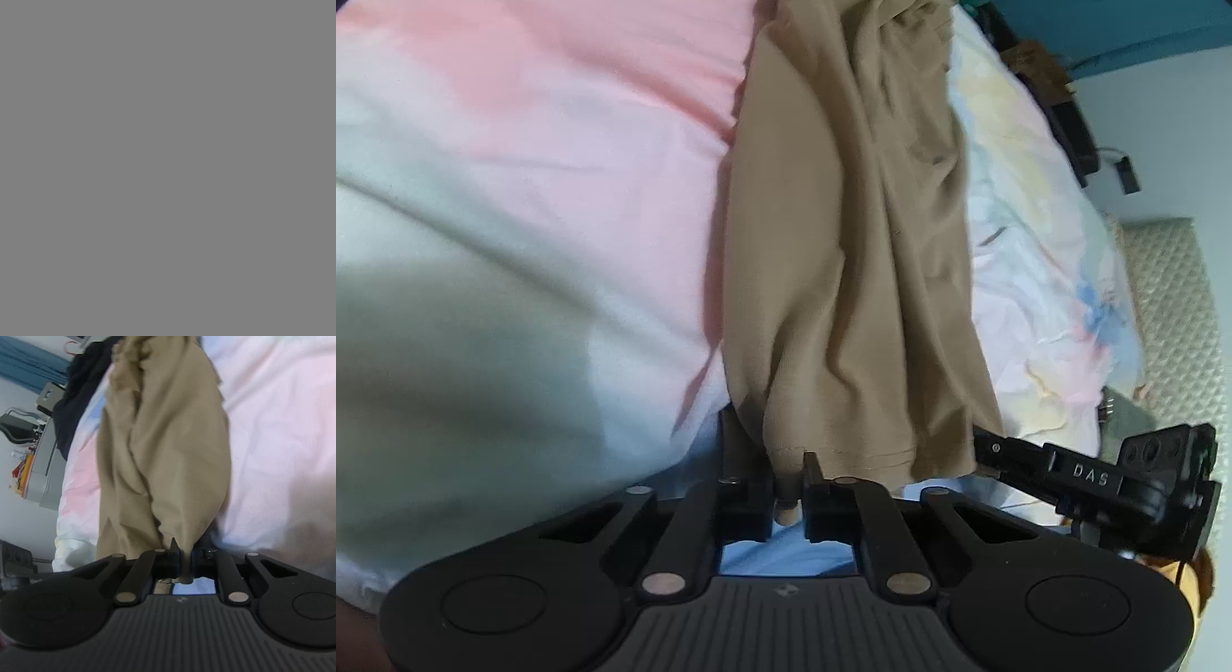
(1) Is the point at (303, 425) farther from the camera than the point at (65, 429), or is it the other way around? Answer in a sentence.
Solution: Comparing how far the point at (303, 425) and the point at (65, 429) are from the camera, the farther is the point at (65, 429).
(2) Compare the bedsheet seen at (296, 426) with the point at (249, 341): which one is closer to the camera? Answer in a sentence.
Solution: Between the bedsheet seen at (296, 426) and the point at (249, 341), the one more in the foreground is the bedsheet seen at (296, 426).
(3) Estimate the distance between the camera and the point at (327, 570). Answer in a sentence.
Solution: From the viewpoint of this photo, the point at (327, 570) is 9.0cm away.
(4) Tell me the distance from the viewpoint to the point at (19, 498). Use a full sentence.
Solution: The distance between the camera and the point at (19, 498) comes out to 131.7cm.
(5) Measure how far the bedsheet seen at (296, 426) and the point at (316, 441) are from each other. Answer in a sentence.
Solution: The bedsheet seen at (296, 426) and the point at (316, 441) are 2.2cm apart.
(6) Work out how far the point at (316, 441) is from the camera's viewpoint. Answer in a sentence.
Solution: The photo places the point at (316, 441) at a depth of 10.5cm.
(7) is the camera less than 5cm away from the point at (304, 526)
Write 1 for yes and 0 for no.
Solution: 0
